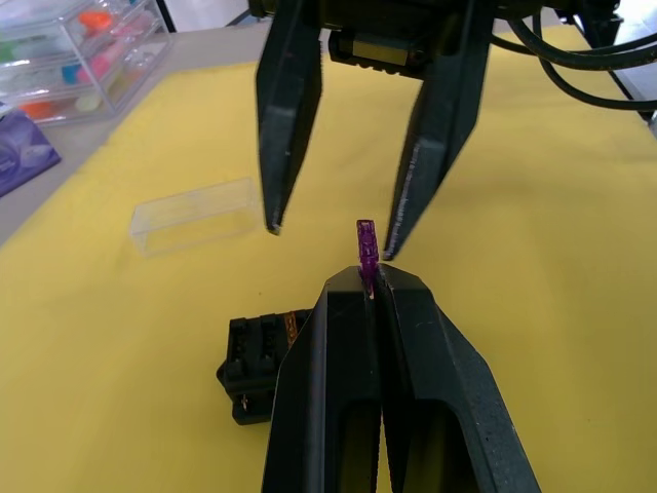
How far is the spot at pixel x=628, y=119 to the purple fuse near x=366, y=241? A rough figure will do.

approximately 342 mm

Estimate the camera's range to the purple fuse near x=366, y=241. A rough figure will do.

approximately 92 mm

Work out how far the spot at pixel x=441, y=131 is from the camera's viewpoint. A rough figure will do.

approximately 102 mm

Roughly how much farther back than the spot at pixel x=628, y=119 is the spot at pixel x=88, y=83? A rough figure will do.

approximately 184 mm

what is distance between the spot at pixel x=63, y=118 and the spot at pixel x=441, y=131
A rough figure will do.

approximately 596 mm

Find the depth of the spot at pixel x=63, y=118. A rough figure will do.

approximately 533 mm

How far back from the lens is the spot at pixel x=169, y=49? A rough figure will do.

approximately 685 mm

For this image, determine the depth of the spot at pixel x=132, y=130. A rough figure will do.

approximately 456 mm

